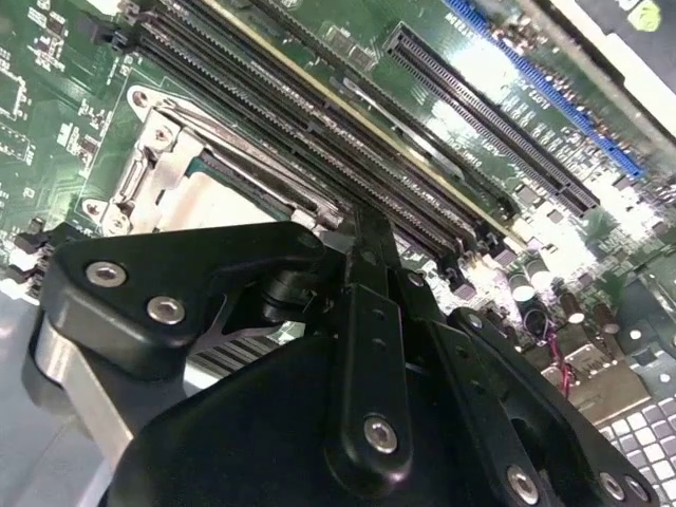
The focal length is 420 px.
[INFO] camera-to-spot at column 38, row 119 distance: 16 cm.
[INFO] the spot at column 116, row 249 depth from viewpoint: 8 cm.
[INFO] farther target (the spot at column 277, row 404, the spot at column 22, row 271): The spot at column 22, row 271.
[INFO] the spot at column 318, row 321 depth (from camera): 11 cm.
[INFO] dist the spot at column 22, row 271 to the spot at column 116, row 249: 14 cm.
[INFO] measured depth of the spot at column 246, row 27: 13 cm.
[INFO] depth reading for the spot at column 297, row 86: 14 cm.
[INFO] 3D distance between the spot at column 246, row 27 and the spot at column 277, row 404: 12 cm.
